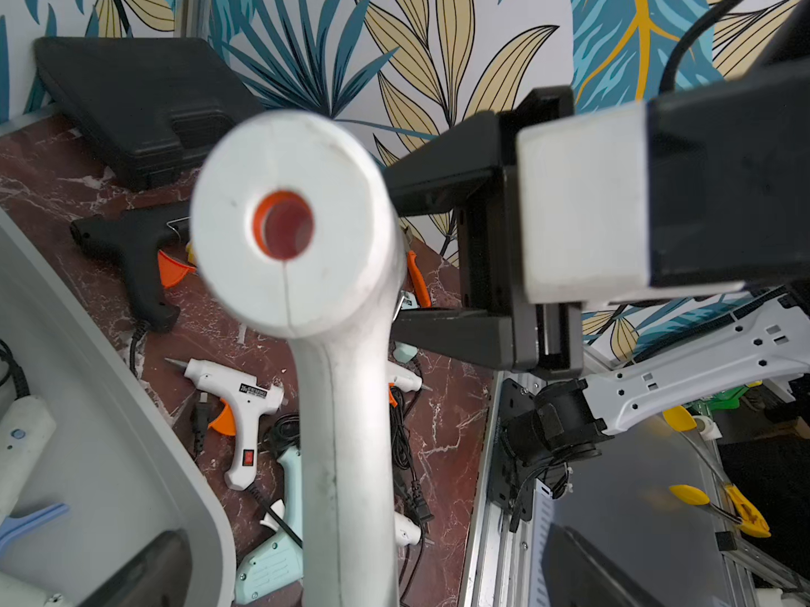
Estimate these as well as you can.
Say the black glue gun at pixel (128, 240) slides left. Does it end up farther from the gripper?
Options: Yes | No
Yes
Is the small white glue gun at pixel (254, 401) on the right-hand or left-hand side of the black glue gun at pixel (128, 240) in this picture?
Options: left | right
right
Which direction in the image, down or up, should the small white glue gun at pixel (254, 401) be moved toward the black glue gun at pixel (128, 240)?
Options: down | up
up
